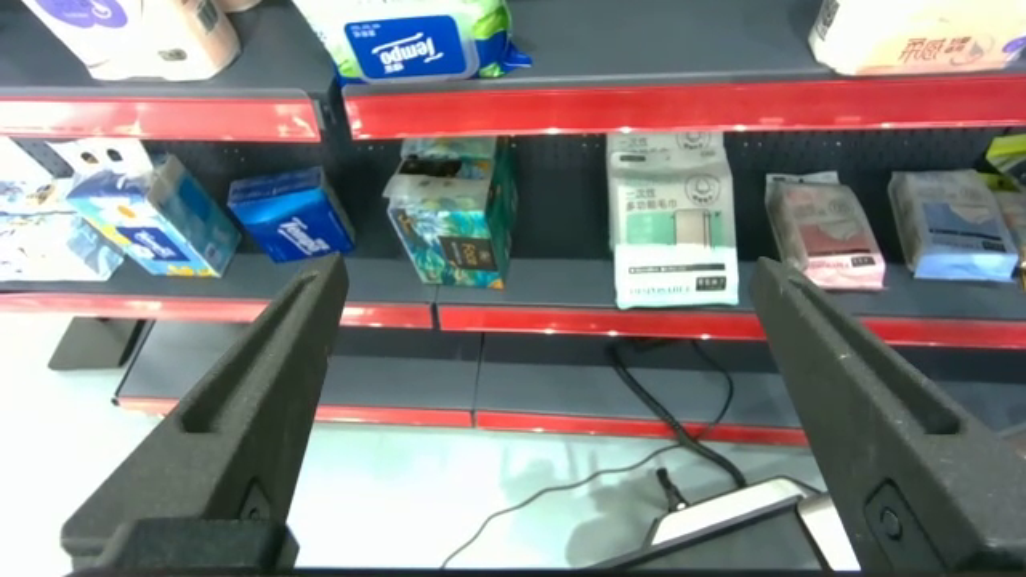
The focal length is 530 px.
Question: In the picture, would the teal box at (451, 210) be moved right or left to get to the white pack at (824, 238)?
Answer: right

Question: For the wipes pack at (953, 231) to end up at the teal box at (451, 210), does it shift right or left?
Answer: left

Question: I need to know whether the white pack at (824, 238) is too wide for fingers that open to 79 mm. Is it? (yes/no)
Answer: Yes.

